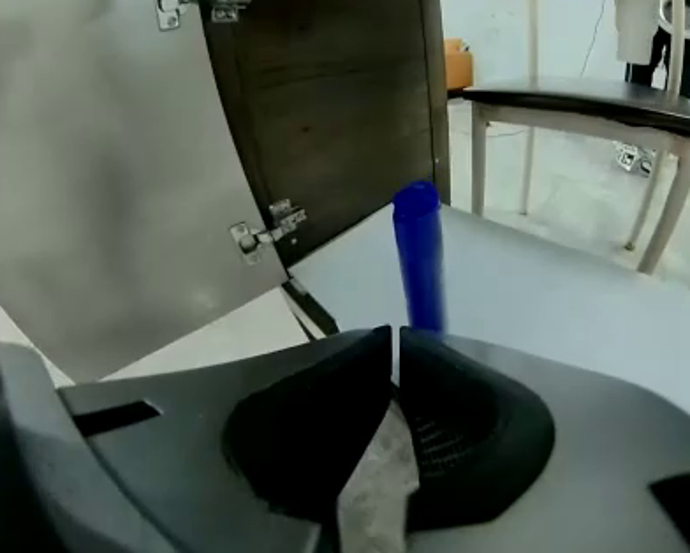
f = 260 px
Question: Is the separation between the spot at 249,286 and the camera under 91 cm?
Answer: Yes

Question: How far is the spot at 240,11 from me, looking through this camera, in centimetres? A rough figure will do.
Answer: 20 cm, roughly.

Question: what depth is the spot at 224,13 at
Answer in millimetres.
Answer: 192 mm.

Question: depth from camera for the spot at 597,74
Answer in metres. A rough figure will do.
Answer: Approximately 1.13 m.

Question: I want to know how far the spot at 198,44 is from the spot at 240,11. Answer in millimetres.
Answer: They're about 69 mm apart.

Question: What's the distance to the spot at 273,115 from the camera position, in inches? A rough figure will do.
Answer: 12 in.

